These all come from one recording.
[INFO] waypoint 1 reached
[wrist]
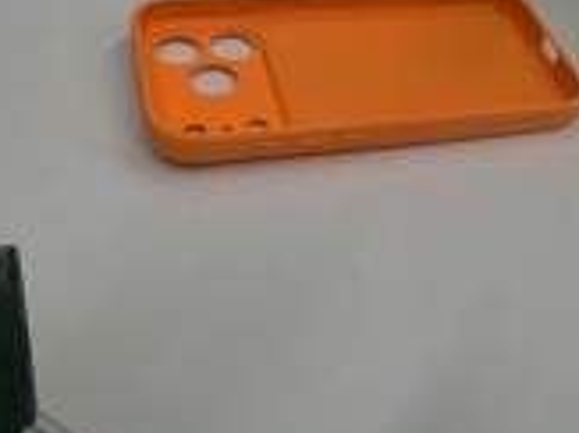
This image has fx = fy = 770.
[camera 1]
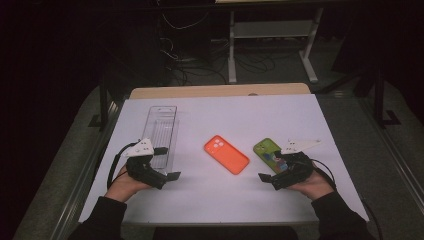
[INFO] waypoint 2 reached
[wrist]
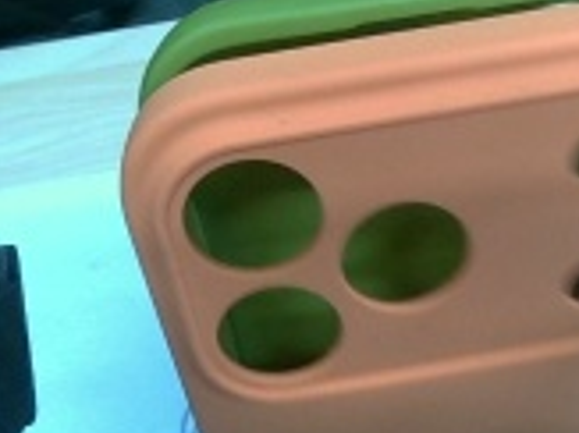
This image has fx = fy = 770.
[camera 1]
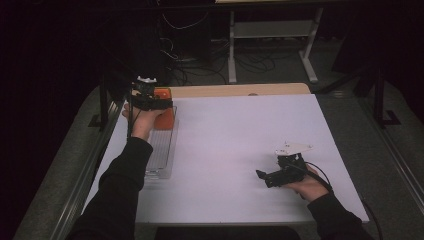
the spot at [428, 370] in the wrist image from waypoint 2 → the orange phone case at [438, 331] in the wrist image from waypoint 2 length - 0.007 m.
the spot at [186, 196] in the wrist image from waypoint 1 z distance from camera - 0.236 m.
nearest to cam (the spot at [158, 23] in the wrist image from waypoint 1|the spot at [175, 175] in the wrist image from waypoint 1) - The spot at [175, 175] in the wrist image from waypoint 1.
